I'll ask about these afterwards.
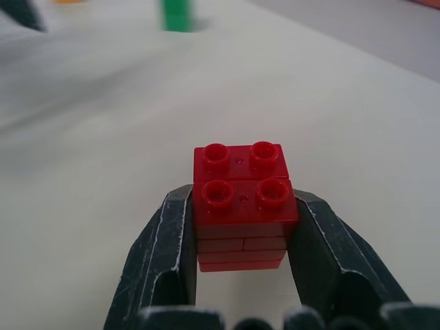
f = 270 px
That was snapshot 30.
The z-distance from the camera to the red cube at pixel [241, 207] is 3.0 inches.
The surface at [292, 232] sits 3.1 inches from the camera.
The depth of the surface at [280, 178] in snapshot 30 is 3.3 inches.
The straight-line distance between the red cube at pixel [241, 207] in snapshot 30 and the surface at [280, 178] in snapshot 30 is 0.6 inches.
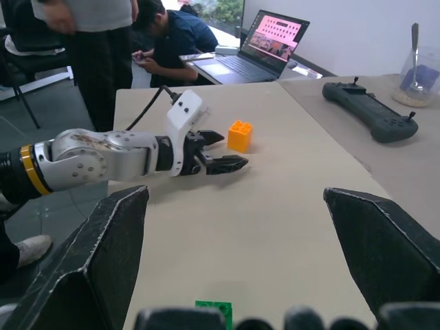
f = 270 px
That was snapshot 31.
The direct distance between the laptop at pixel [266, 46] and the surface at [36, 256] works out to 49.9 inches.
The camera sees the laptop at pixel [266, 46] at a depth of 46.2 inches.
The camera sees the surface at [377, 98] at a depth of 25.9 inches.
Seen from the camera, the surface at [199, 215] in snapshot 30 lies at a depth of 3.0 inches.
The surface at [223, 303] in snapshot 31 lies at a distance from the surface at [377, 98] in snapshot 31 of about 25.3 inches.
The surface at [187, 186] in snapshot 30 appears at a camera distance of 3.5 inches.
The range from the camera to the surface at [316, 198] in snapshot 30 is 3.1 inches.
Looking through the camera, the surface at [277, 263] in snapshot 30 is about 3.8 inches away.
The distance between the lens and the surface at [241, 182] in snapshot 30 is 3.3 inches.
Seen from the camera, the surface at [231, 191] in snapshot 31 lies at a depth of 15.0 inches.
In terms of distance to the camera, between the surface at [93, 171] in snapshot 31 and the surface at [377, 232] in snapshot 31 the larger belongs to the surface at [93, 171] in snapshot 31.
